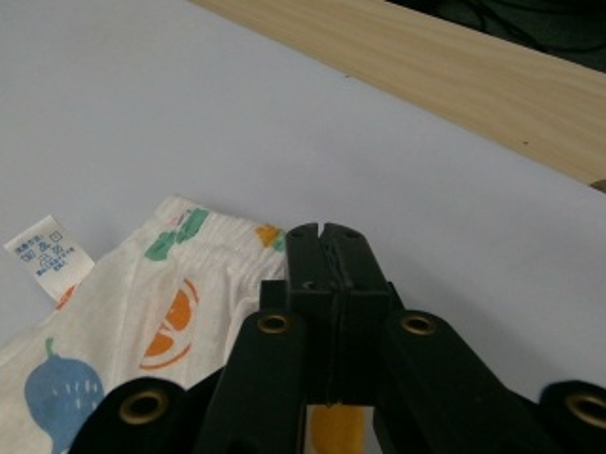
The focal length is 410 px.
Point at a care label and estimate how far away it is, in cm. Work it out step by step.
Position in the image: (48, 254)
Opposite edges: (32, 274), (72, 240)
Size in the image = √((72 - 32)² + (274 - 240)²) = 52 px
Real size ≈ 2.0 cm
Depth = focal length · real size / size in the image = 410 · 2.0 / 52 = 15.8 cm
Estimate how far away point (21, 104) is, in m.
0.268
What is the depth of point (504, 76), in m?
0.237
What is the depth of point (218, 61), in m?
0.255
